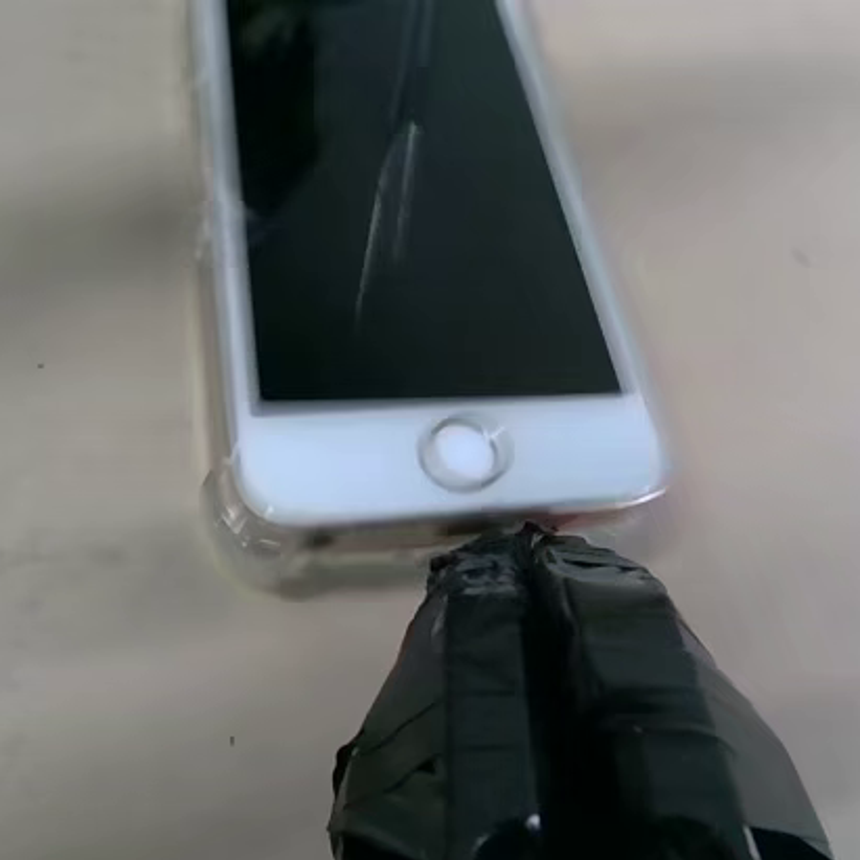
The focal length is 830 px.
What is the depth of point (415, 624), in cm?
8.3
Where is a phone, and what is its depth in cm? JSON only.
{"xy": [427, 375], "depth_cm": 11.4}
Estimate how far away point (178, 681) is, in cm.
10.1
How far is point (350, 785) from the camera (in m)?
0.063
